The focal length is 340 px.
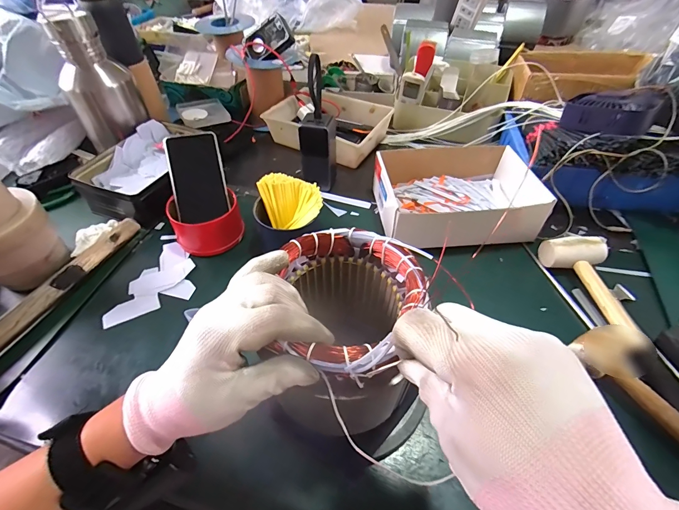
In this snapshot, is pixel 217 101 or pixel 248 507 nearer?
pixel 248 507

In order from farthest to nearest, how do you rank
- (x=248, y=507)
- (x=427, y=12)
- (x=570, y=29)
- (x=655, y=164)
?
(x=570, y=29) > (x=427, y=12) > (x=655, y=164) > (x=248, y=507)

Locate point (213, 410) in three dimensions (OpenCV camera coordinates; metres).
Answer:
(-0.083, 0.103, 0.222)

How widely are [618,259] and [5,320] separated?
2.795 ft

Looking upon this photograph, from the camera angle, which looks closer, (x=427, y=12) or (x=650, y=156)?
(x=650, y=156)

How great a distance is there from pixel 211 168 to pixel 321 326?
1.272 feet

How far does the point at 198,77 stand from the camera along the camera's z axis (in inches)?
30.35

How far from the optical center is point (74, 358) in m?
0.407

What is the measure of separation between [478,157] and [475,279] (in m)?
0.252

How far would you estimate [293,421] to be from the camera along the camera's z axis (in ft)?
1.130

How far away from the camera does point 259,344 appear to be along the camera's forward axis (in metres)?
0.219

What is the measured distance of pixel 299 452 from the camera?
336 mm

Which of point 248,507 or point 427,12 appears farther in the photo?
point 427,12

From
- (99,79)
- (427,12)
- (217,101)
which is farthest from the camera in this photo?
(427,12)

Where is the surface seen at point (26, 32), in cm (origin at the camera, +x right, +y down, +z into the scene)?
(-56.4, -40.1, 60.4)

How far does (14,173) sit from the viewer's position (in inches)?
25.84

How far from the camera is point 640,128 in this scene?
19.84 inches

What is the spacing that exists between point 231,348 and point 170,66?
2.798ft

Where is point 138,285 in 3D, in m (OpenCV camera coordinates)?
(-0.291, 0.044, 0.484)

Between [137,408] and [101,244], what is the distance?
1.192 ft

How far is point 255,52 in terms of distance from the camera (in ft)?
2.349

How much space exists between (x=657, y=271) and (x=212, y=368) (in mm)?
657

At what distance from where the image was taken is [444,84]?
2.373 feet
